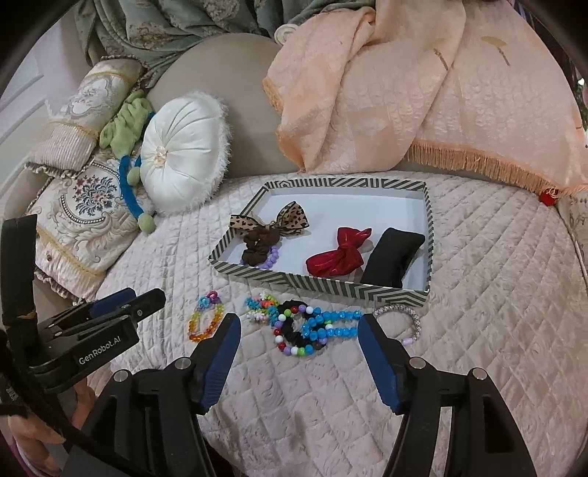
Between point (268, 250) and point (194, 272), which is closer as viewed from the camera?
point (268, 250)

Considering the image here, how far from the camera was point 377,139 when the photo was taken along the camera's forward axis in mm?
397

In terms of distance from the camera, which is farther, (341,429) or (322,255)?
(322,255)

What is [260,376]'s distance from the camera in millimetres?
238

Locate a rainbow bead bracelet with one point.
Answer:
(205, 325)

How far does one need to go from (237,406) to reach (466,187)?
0.539 metres

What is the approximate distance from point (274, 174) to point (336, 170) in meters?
0.211

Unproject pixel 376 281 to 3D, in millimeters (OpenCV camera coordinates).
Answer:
(92, 24, 247)

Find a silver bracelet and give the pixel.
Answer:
[404, 315]

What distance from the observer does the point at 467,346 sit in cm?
18.5

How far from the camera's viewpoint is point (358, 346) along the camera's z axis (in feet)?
0.760

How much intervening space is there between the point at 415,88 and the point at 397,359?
45.7 centimetres

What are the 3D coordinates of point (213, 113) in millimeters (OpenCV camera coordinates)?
(-223, -398, 491)

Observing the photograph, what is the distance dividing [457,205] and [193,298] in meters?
0.498

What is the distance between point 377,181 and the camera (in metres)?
0.375

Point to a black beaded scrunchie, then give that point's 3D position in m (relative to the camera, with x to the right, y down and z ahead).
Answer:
[296,335], at (0.001, 0.087, 0.252)

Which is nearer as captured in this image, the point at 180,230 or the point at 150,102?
the point at 180,230

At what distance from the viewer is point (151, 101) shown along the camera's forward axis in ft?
1.980

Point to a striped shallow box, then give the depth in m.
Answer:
(312, 284), 0.284 m

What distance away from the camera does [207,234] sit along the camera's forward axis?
1.590 ft

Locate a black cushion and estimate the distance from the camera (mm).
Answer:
(391, 257), 255 mm

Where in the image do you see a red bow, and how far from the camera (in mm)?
(338, 253), 304 mm

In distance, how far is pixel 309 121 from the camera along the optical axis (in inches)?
16.93
